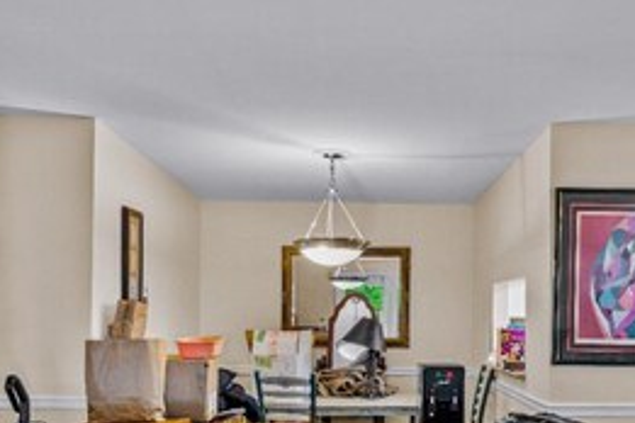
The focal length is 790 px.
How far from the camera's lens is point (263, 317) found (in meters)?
7.63

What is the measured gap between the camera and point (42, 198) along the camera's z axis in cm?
463

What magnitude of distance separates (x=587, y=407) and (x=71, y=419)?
2.98 m

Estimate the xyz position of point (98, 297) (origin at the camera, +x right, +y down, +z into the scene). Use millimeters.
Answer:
(-1239, 511, 4599)

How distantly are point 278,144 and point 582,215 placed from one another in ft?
6.66

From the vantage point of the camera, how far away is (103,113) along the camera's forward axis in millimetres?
4648

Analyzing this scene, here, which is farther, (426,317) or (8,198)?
(426,317)

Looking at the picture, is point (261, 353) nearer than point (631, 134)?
No

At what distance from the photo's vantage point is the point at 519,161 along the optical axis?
5.58 metres

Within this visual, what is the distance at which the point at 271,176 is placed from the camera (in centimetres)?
644

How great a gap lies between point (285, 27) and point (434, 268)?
4.75 m

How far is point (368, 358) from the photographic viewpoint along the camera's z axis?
22.7ft

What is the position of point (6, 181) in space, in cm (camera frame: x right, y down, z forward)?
(-173, -14, 466)

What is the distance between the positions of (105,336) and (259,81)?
1.81 metres

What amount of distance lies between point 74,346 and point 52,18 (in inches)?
76.0

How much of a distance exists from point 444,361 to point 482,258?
3.66ft

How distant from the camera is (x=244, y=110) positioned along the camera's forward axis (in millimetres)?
4551

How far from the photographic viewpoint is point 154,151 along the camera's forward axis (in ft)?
18.5

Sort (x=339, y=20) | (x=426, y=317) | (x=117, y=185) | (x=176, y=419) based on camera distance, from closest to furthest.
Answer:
(x=339, y=20) < (x=176, y=419) < (x=117, y=185) < (x=426, y=317)

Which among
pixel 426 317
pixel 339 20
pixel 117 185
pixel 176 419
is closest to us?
pixel 339 20

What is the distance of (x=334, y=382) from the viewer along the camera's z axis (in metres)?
6.21

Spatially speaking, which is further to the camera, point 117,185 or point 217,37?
point 117,185

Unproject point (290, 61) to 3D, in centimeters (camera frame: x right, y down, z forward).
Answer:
(-11, -66, 370)
